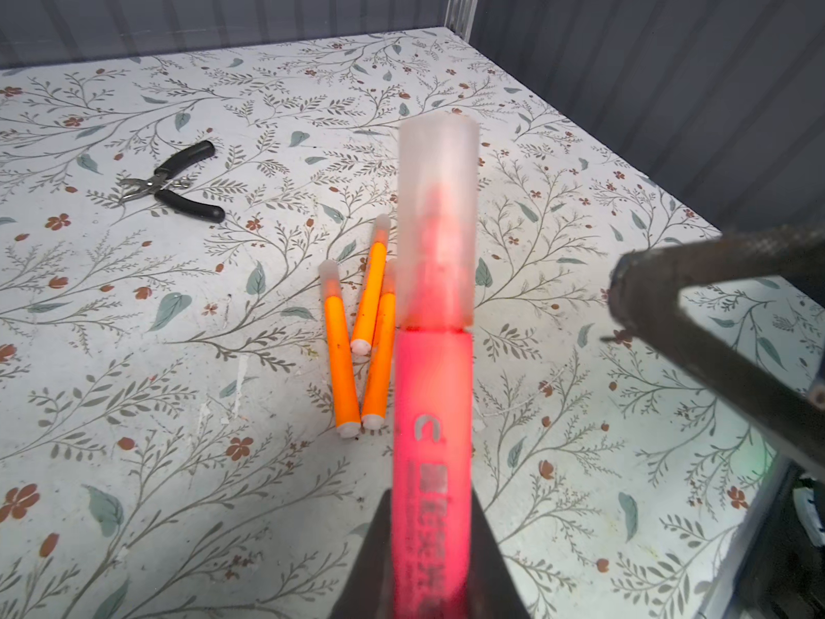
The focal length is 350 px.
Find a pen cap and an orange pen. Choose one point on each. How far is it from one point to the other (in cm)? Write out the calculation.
Pen cap: pixel (328, 267), depth ≈ 28.6 cm
Orange pen: pixel (341, 366), depth ≈ 23.9 cm
Difference across the image ≈ 7.2 cm
Depth difference = 28.6 − 23.9 = 4.7 cm
Distance = √(difference across the image² + depth difference²) = √(7.2² + 4.7²) = 8.6 cm
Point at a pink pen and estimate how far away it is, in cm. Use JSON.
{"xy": [434, 587], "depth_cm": 6.1}
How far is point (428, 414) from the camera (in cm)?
6.2
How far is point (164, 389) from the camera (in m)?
0.224
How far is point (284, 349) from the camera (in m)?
0.252
